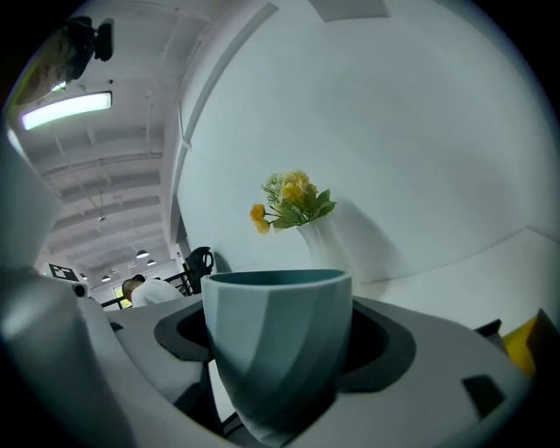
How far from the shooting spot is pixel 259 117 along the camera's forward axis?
1.450 ft

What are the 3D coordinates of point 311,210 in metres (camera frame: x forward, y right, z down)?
(0.249, 0.061, -0.030)

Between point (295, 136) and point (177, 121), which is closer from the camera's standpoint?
point (295, 136)

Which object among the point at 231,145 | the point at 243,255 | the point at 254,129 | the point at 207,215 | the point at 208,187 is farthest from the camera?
the point at 207,215

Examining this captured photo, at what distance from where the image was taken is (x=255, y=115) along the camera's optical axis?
449 millimetres

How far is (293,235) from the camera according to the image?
465 millimetres

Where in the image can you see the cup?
(278, 342)

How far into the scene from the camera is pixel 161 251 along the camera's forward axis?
175.22 inches

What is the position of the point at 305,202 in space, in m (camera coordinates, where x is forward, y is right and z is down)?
(0.248, 0.049, -0.045)

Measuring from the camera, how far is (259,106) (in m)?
0.428

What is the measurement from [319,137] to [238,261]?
74.8 cm

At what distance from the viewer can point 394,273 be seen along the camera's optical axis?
27.4cm

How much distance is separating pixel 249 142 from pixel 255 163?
0.104 m

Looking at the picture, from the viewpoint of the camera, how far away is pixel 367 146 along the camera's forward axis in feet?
0.852

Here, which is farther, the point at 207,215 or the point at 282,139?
the point at 207,215

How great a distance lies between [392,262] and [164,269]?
6.342 meters

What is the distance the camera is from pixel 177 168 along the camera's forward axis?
1.212 metres

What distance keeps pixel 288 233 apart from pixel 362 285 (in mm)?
296
